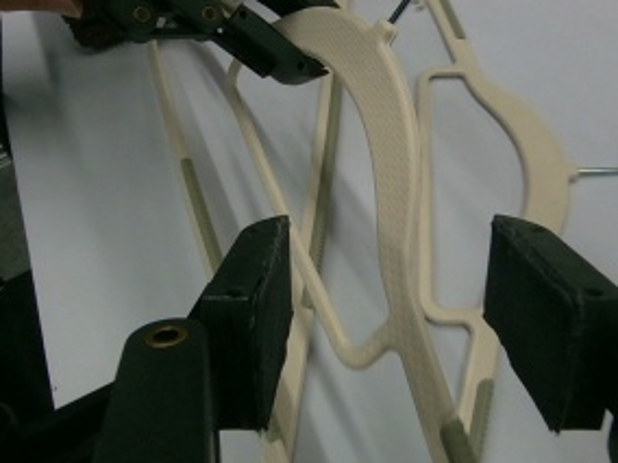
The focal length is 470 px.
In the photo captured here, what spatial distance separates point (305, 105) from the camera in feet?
0.905

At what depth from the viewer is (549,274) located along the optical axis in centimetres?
7.5

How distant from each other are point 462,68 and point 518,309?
0.214m

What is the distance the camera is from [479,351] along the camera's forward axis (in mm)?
182

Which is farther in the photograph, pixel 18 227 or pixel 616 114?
pixel 18 227

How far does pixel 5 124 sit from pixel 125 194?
12.5 centimetres

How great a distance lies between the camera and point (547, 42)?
0.265 metres

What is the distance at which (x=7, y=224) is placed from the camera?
1209 mm

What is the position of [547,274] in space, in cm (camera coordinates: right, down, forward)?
(4.0, 0.7, 7.6)

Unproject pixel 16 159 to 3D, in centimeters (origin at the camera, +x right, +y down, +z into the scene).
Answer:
(-17.5, -4.3, 29.8)

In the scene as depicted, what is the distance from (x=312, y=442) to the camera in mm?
181

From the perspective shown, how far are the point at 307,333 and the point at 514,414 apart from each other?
8.6 cm

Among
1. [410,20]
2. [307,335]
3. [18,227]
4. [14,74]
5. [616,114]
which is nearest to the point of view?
[307,335]

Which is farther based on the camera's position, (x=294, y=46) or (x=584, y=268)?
(x=294, y=46)

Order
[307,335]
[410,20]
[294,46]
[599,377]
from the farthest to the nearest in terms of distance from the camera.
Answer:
[410,20] > [307,335] > [294,46] > [599,377]

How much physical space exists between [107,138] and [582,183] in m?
0.264

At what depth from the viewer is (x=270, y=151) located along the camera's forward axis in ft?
0.860

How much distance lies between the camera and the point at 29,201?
0.277m

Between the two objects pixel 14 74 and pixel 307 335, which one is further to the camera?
pixel 14 74

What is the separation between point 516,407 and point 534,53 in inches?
7.87

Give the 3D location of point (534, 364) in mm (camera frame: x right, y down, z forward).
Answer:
(40, 24, 81)

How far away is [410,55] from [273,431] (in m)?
0.221

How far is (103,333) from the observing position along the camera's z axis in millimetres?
224
